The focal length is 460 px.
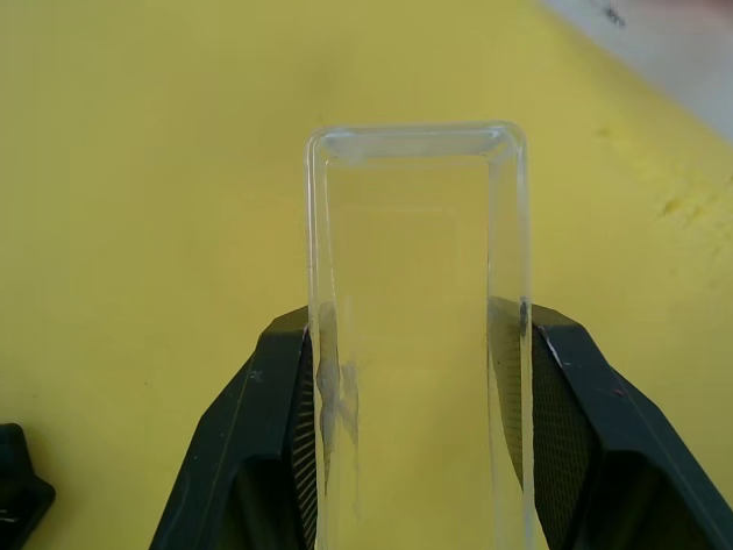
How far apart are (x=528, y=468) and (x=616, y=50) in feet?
0.618

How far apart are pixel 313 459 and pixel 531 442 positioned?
0.038m

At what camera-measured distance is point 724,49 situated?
19.5cm

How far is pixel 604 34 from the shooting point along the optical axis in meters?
0.194

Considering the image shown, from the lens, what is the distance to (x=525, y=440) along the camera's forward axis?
80 mm

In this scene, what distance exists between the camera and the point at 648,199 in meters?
0.175

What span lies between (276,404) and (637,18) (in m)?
0.229

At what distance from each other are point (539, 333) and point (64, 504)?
153 mm

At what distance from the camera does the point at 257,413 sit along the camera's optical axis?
0.063 metres

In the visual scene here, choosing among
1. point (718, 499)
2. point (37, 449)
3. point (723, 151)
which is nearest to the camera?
point (718, 499)

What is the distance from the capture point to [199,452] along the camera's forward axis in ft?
0.196

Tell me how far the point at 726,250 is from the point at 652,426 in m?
0.152

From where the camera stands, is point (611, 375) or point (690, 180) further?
point (690, 180)

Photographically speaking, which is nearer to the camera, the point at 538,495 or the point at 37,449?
the point at 538,495

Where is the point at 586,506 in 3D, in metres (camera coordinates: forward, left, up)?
(0.062, -0.030, -0.032)

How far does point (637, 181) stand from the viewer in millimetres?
177

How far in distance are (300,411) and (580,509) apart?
0.136ft

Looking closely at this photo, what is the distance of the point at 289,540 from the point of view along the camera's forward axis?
0.065 metres

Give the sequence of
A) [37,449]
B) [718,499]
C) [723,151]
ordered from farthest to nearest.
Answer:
[723,151], [37,449], [718,499]

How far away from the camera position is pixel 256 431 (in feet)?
0.200

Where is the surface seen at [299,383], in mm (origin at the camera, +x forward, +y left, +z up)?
(68, 10, -16)

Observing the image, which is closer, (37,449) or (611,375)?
(611,375)

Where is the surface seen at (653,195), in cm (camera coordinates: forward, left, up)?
(17.6, -11.3, 3.1)
